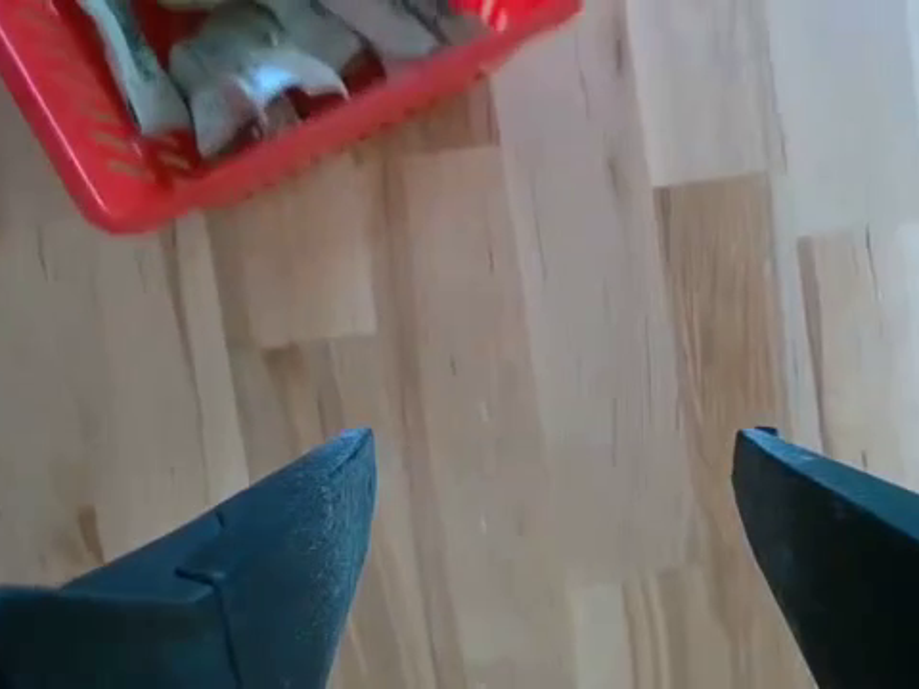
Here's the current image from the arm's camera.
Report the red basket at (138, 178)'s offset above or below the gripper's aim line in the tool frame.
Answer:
Up 42mm
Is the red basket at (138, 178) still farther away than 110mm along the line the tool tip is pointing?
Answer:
No
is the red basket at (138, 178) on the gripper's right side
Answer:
No
